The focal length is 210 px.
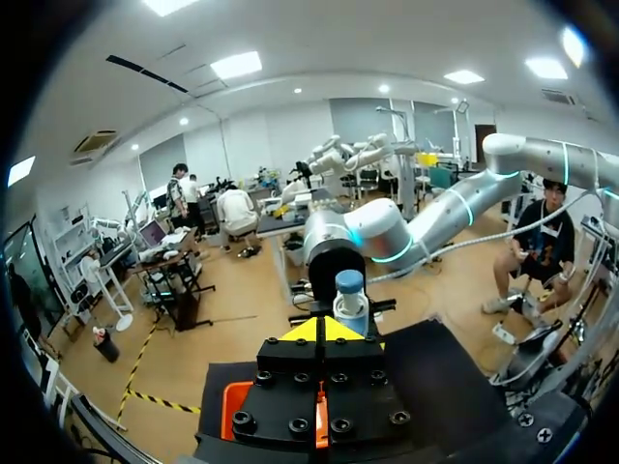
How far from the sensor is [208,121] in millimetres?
3617

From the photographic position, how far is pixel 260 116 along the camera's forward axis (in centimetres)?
388.2

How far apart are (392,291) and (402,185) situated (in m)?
1.187

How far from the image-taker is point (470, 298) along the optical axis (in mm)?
1423

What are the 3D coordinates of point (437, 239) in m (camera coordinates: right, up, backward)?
(0.251, 0.006, -0.386)

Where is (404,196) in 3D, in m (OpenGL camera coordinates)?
(0.951, 0.509, -2.122)

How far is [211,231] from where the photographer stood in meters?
3.479

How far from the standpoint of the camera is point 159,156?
380.6 centimetres

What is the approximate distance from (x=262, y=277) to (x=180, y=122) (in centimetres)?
360.8

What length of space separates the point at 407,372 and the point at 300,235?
2160 mm

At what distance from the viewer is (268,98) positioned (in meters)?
3.296

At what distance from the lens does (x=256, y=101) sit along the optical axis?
10.839 ft

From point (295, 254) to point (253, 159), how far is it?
3.104 m

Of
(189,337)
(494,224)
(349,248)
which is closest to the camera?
(349,248)

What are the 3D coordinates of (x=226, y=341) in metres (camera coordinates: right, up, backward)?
(-0.765, -0.822, -1.430)

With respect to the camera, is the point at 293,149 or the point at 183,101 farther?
the point at 293,149

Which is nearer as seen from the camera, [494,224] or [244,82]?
[244,82]

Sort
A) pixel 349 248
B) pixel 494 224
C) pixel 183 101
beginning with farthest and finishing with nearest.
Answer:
pixel 494 224, pixel 183 101, pixel 349 248

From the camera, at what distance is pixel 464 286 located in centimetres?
156.9

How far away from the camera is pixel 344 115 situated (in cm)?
436.4

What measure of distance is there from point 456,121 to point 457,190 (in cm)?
674.1

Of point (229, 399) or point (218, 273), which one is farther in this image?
point (218, 273)

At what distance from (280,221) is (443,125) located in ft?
20.202
